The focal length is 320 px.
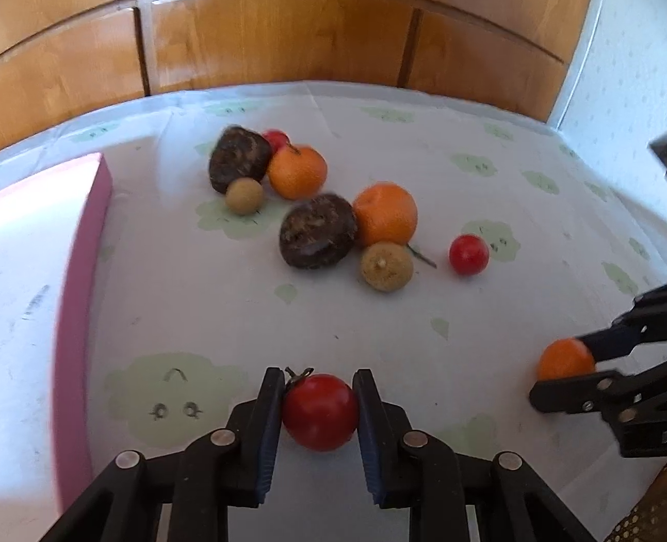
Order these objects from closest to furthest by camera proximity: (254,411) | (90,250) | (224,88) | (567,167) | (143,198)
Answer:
(254,411)
(90,250)
(143,198)
(224,88)
(567,167)

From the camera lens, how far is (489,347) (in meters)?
0.159

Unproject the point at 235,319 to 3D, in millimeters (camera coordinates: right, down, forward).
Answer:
(-48, 24, 150)

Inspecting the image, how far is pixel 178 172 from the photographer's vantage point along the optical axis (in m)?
0.225

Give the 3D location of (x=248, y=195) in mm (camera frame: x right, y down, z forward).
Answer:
(-53, -48, 192)

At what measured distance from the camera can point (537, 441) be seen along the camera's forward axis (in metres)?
0.123

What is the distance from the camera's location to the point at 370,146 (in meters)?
0.286

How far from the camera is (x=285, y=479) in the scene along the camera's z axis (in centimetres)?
10.4

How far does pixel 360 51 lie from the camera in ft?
1.296

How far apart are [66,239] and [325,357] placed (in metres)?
0.191

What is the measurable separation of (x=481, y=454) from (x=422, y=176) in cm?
22.3

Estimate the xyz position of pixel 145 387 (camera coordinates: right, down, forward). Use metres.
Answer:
(-0.084, 0.051, 0.118)

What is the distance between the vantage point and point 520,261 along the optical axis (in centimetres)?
21.4

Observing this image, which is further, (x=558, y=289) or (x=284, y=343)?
(x=558, y=289)

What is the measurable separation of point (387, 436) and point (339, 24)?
19.15 inches

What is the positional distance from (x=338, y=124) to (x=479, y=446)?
30.7 centimetres

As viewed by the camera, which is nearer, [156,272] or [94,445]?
[94,445]

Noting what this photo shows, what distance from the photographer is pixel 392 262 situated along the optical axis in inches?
6.32

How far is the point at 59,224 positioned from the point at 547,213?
1.442 feet

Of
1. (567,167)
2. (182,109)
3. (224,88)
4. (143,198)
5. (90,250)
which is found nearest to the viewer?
(90,250)

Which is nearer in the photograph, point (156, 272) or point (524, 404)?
point (524, 404)

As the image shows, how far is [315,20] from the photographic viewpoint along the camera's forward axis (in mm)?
343

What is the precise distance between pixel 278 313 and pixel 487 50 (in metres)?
0.569
